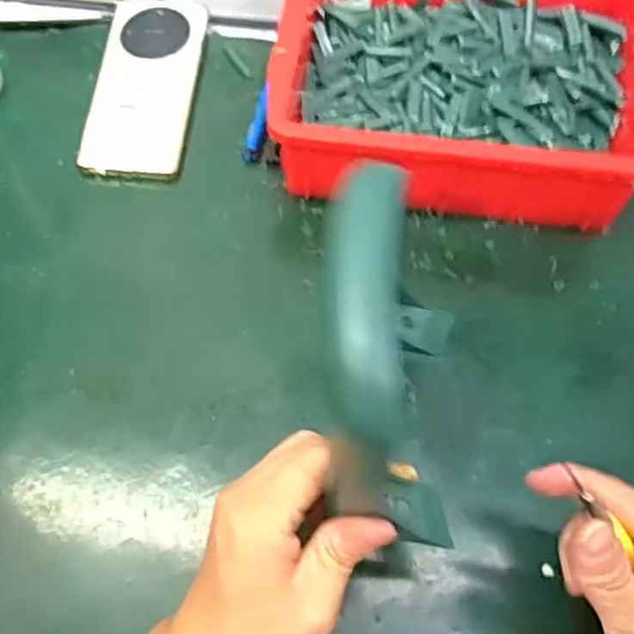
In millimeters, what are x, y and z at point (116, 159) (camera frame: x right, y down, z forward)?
(-151, -115, 499)

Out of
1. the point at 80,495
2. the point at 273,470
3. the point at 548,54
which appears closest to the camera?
the point at 273,470

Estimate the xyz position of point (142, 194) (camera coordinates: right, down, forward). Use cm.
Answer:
(-13.0, -8.8, 49.2)

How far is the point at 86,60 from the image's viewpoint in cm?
54.6

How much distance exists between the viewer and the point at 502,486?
405 mm

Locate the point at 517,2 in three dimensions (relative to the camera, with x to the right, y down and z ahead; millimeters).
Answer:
(141, -225, 523)

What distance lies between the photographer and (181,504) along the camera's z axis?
387 millimetres

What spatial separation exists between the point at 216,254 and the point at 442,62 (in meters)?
0.219

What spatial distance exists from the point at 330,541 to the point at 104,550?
5.85 inches

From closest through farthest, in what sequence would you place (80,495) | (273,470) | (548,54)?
(273,470) < (80,495) < (548,54)

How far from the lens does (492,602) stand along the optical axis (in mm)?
373

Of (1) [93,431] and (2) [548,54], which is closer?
(1) [93,431]

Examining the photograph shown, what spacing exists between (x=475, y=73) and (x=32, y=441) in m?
0.398

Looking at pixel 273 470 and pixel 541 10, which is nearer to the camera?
pixel 273 470

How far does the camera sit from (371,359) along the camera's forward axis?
0.704 ft

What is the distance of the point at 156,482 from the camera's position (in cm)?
39.2

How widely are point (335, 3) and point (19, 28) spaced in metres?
0.263

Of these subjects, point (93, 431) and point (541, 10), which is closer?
point (93, 431)

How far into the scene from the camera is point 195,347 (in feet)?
1.428

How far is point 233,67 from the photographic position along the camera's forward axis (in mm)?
549

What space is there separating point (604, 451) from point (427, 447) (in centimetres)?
10.5

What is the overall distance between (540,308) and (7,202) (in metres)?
0.378

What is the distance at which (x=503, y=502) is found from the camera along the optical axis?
0.402 metres
